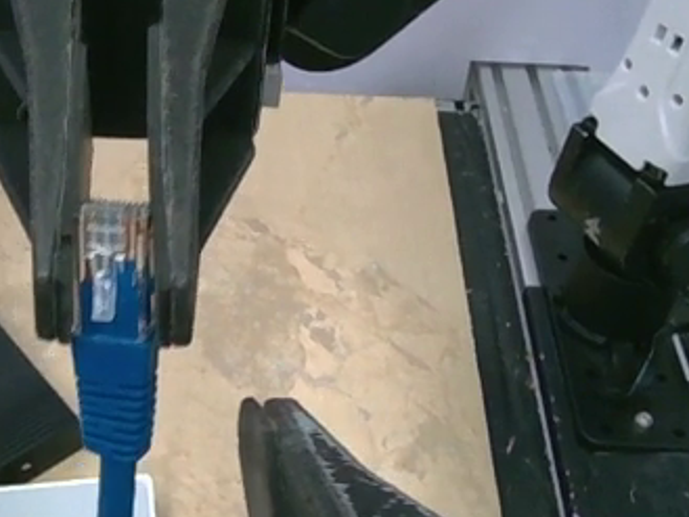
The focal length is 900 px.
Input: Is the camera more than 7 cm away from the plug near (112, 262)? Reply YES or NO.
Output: YES.
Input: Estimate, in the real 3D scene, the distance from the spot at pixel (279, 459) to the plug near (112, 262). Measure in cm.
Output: Approximately 3.9 cm.
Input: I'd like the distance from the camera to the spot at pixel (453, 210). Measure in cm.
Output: Approximately 69.6 cm.
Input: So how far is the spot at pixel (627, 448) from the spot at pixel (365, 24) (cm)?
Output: Approximately 33.9 cm.
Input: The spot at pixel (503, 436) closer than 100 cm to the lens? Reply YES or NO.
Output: YES.
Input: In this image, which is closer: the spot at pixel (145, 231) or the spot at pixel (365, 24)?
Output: The spot at pixel (145, 231).
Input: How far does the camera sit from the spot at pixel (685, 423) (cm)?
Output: Approximately 55.7 cm.
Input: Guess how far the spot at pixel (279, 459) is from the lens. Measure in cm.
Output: Approximately 12.4 cm.
